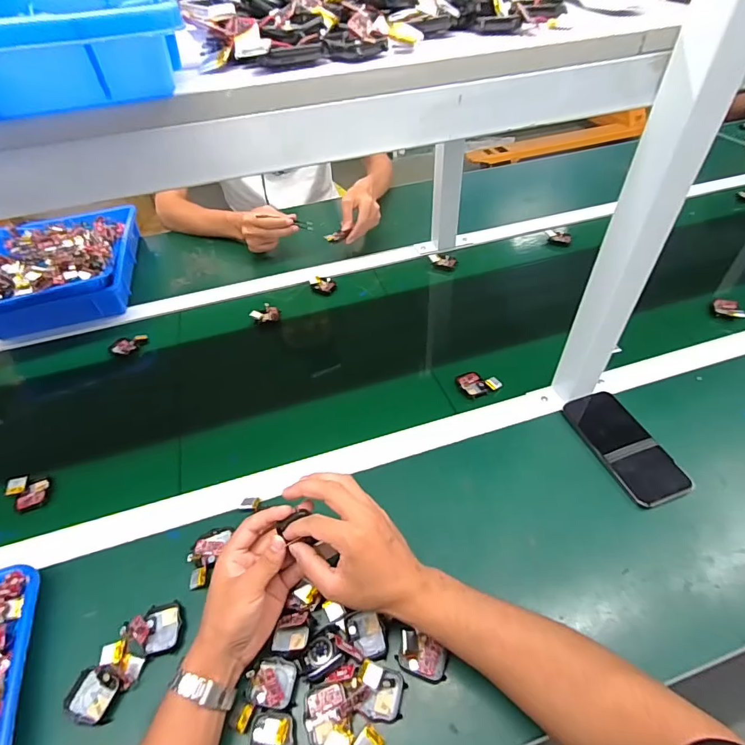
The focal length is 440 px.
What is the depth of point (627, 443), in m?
0.556
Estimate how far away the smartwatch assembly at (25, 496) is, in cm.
55.5
